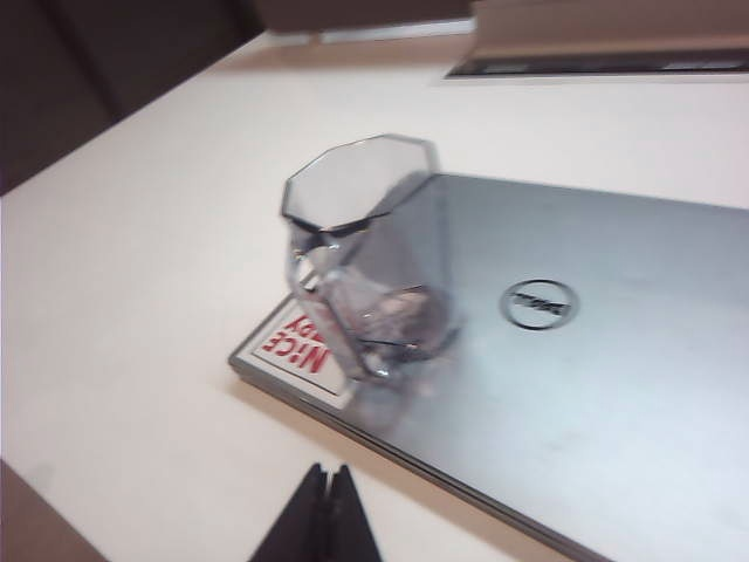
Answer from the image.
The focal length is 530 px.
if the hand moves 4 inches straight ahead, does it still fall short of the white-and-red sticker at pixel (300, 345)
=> Yes.
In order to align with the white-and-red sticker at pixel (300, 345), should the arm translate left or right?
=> Left.
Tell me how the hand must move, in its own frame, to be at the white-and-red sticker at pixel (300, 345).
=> Left by 1.8 inches; down by 5.0 inches; forward by 7.7 inches.
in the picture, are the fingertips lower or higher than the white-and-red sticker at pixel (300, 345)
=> Lower.
